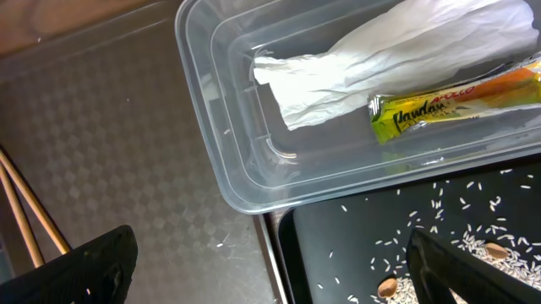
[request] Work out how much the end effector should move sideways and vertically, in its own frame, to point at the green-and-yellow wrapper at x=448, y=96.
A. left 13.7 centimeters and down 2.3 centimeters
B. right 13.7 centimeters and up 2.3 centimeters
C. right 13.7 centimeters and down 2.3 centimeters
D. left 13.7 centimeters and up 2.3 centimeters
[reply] B
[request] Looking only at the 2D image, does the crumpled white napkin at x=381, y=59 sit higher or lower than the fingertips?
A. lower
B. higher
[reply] B
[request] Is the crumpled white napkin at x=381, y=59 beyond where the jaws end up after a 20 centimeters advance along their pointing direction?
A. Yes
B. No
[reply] B
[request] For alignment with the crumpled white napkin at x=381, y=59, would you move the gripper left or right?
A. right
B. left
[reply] A
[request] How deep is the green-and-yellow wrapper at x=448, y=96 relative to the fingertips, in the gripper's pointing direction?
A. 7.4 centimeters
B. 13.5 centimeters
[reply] B
